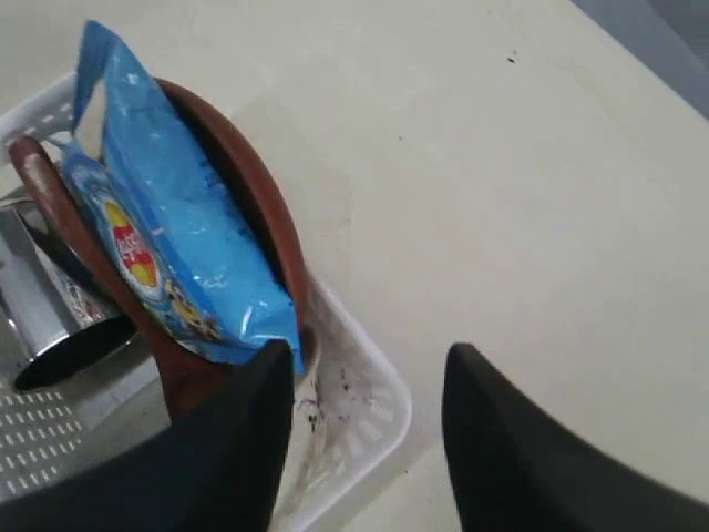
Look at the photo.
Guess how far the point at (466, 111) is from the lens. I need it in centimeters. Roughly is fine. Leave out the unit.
34
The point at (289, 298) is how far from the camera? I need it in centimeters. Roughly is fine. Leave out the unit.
20
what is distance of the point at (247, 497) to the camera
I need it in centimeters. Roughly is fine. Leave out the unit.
8
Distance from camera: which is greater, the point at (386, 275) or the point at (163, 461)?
point at (386, 275)
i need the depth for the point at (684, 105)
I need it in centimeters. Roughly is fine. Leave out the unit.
34
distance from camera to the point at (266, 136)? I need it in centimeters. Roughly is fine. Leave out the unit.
34
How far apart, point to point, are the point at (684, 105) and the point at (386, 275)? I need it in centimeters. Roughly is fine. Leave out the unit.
21
